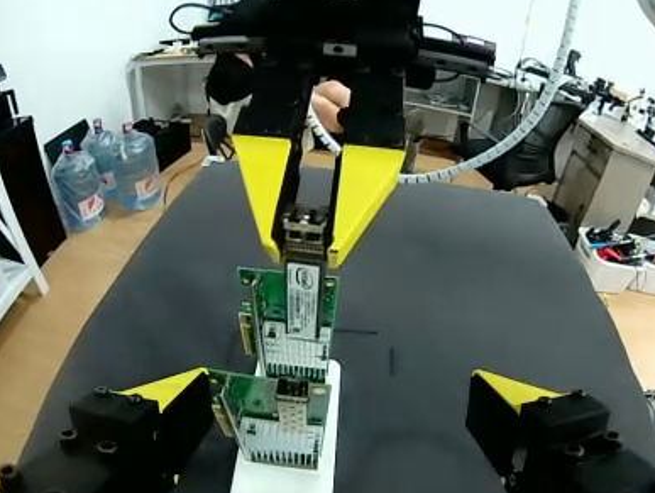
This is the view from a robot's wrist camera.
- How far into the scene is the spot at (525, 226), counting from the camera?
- 22.1 inches.
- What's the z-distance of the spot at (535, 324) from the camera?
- 15.3 inches.
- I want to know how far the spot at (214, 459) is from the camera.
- 9.9 inches.
